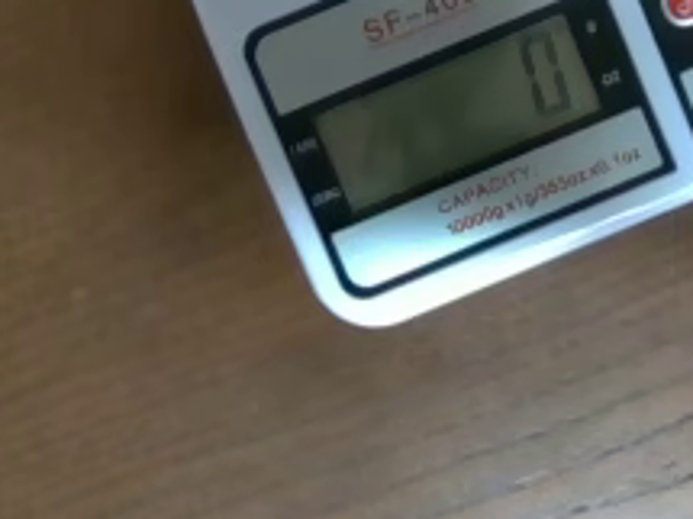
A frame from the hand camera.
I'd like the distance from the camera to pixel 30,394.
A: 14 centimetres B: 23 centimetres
B

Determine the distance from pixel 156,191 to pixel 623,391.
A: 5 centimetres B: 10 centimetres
B

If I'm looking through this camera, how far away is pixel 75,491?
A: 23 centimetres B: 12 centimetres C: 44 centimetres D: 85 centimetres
A

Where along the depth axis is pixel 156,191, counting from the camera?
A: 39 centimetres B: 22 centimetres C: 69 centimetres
B

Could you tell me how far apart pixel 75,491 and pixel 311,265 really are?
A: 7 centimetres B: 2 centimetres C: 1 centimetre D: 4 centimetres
A

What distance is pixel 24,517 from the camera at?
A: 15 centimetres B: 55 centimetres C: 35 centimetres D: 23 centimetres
D

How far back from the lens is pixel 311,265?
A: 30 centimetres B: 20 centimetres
B

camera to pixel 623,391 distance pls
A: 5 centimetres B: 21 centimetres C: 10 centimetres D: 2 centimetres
B

